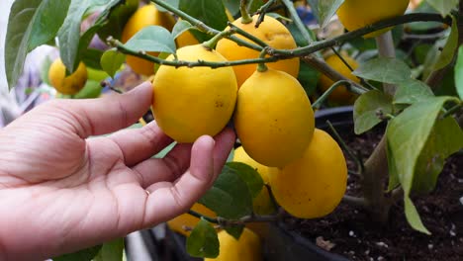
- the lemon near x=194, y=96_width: 2.5 inches
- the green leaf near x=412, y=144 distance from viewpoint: 18.6 inches
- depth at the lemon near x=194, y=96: 22.5 inches
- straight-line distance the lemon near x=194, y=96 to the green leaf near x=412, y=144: 6.8 inches
